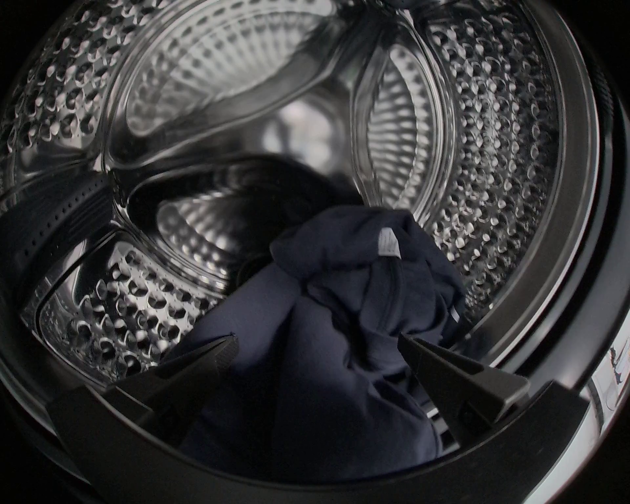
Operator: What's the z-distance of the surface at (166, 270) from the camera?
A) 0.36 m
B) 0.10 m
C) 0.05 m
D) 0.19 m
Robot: D)
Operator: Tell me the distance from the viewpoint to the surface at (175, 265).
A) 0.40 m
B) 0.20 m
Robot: B)
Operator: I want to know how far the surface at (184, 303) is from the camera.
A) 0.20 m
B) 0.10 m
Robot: A)
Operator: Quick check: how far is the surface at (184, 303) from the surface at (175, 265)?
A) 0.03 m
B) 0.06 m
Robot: B)
